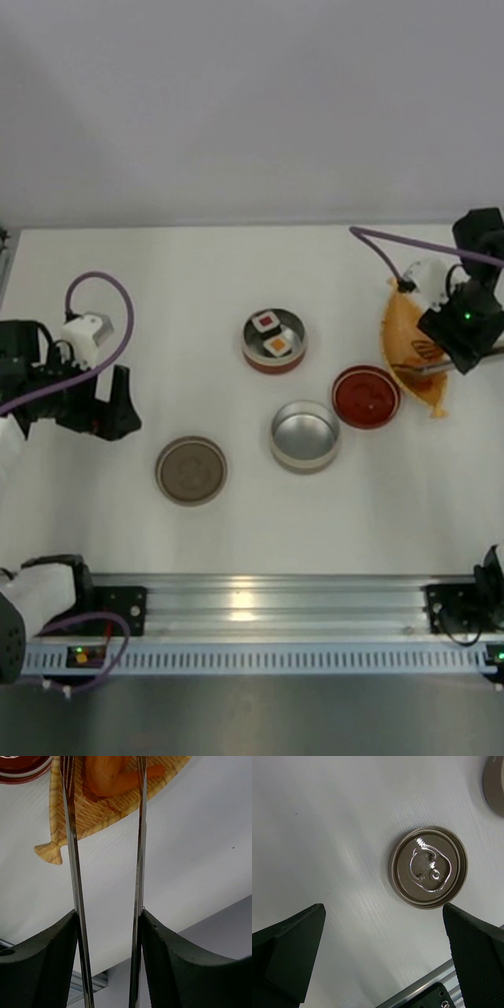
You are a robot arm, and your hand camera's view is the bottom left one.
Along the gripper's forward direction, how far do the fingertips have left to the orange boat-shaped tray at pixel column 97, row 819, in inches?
Around 4.2 inches.

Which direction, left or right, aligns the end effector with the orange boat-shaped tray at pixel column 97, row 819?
Left.

